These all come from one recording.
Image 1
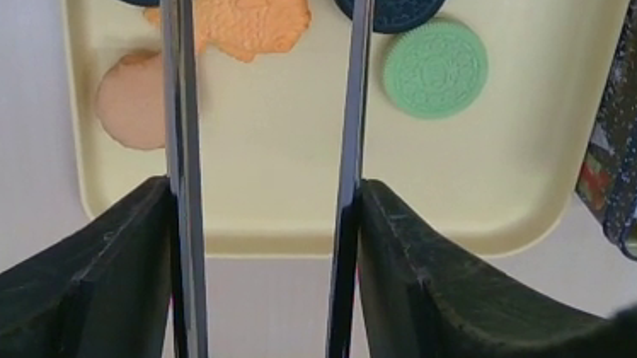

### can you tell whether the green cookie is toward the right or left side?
Right

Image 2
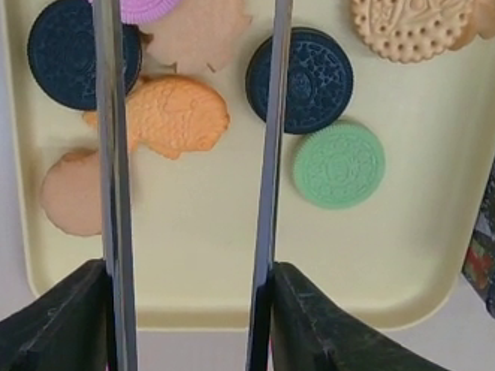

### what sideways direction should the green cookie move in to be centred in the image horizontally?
Left

